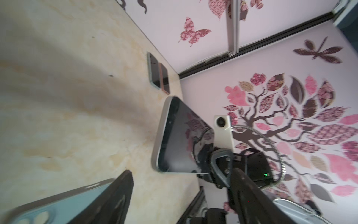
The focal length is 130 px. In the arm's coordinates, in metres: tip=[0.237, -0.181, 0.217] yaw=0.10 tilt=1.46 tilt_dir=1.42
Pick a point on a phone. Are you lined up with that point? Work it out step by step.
Phone: at (181, 135)
Spot straight below the gripper: (25, 209)
Error right in the picture ≈ 0.012 m
Error up in the picture ≈ 0.045 m
Picture right, in the arm's axes = (cos(yaw), sin(yaw)) = (cos(0.10), sin(0.10)) = (0.995, 0.100)
Picture up, in the arm's axes = (-sin(yaw), cos(yaw)) = (-0.100, 0.995)
Move = error right × picture right + error up × picture up = 0.012 × (0.995, 0.100) + 0.045 × (-0.100, 0.995) = (0.007, 0.046) m
Target = tip + move = (0.237, -0.181) + (0.007, 0.046) = (0.244, -0.135) m
Distance to move = √(0.007² + 0.046²) = 0.047 m
Lined up (within 0.02 m)? 0.047 ≥ 0.02, so no
